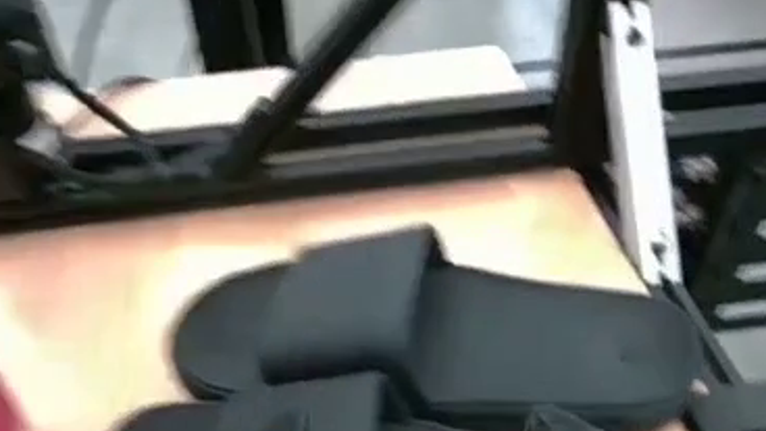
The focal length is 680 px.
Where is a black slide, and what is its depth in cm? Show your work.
Location: (490, 344)
Endpoints: (197, 299), (700, 356)
Size in the image = √((700 - 197)² + (356 - 299)²) = 506 px
Actual size ≈ 24.3 cm
Distance = focal length × actual size / size in the image = 680 × 24.3 / 506 = 32.7 cm
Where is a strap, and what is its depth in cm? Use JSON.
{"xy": [338, 332], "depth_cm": 28.9}
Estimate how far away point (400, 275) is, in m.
0.300
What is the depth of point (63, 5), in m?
2.869
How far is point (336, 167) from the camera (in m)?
0.451
